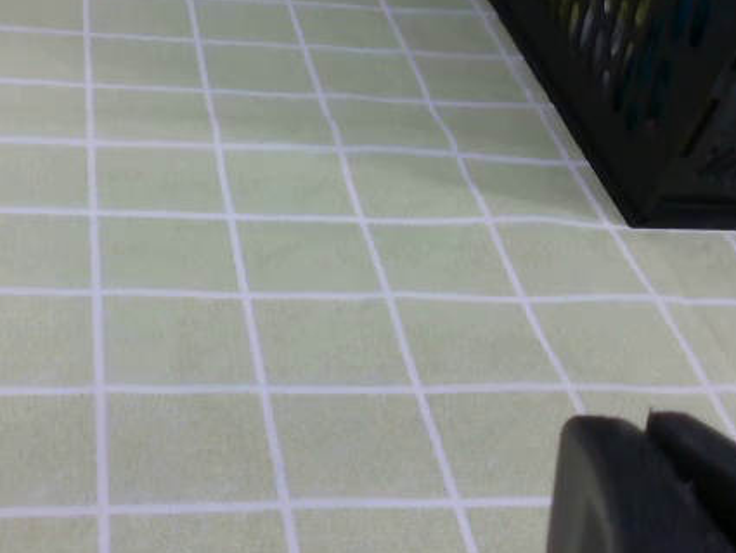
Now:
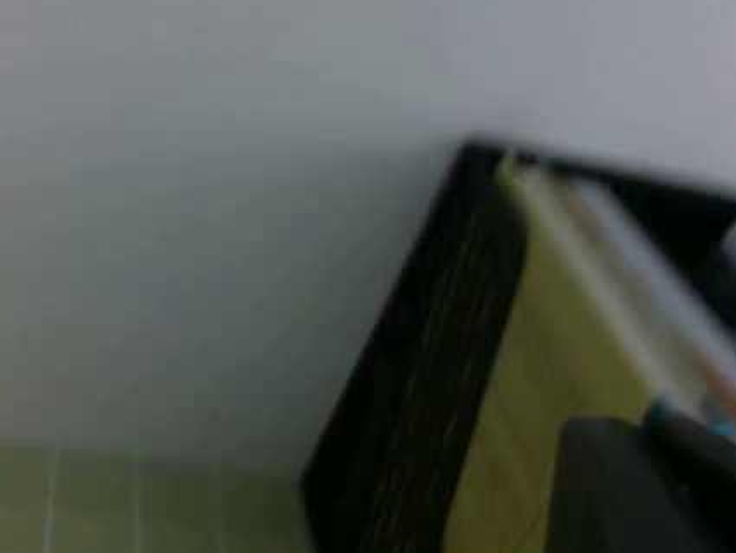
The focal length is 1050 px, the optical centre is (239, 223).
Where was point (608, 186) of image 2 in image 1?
out of view
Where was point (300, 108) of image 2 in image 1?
out of view
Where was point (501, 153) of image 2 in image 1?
out of view
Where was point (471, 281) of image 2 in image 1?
out of view
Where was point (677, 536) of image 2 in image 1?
on the gripper
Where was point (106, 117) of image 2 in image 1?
out of view
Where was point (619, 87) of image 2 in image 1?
out of view
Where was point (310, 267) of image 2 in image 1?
out of view
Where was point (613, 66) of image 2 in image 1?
out of view
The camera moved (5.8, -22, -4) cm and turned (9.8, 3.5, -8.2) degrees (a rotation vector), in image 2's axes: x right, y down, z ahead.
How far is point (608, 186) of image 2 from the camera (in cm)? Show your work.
Match in image 1: out of view, so can't triangulate
Depth by eye ≈ 50.1 cm
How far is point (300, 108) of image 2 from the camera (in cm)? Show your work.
Match in image 1: out of view, so can't triangulate
Depth by eye ≈ 48.1 cm
